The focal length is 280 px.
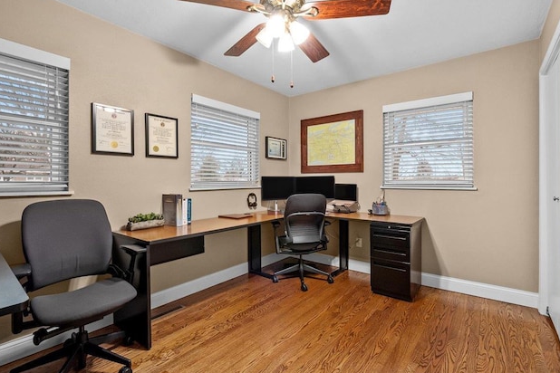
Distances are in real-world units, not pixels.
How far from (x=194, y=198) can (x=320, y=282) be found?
68.5 inches

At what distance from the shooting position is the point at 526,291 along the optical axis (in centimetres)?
270

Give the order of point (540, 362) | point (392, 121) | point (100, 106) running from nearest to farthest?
point (540, 362), point (100, 106), point (392, 121)

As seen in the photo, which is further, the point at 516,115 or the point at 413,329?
the point at 516,115

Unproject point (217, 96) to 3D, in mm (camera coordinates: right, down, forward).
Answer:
(-739, -1057, 3276)

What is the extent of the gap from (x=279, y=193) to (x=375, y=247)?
149 cm

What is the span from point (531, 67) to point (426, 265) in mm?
2234

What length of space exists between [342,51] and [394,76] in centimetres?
95

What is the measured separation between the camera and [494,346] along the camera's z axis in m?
2.05

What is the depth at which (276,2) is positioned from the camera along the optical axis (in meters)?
1.84

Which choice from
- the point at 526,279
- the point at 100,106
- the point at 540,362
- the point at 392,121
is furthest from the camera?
the point at 392,121

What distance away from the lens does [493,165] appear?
2.87 metres

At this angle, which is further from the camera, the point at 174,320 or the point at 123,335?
the point at 174,320

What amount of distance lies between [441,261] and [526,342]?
112 centimetres

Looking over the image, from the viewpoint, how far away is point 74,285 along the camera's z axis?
220 cm

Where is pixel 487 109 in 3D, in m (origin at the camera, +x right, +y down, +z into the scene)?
(2.13, -0.79, 2.89)

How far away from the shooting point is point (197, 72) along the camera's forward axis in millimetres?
3051

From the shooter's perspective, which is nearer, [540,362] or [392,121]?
[540,362]

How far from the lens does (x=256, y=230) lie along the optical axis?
3.69 m

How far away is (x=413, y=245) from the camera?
2904mm

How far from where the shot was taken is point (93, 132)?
2.26m

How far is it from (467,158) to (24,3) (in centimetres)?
406

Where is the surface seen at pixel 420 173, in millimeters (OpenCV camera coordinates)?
(1643, -155, 3307)
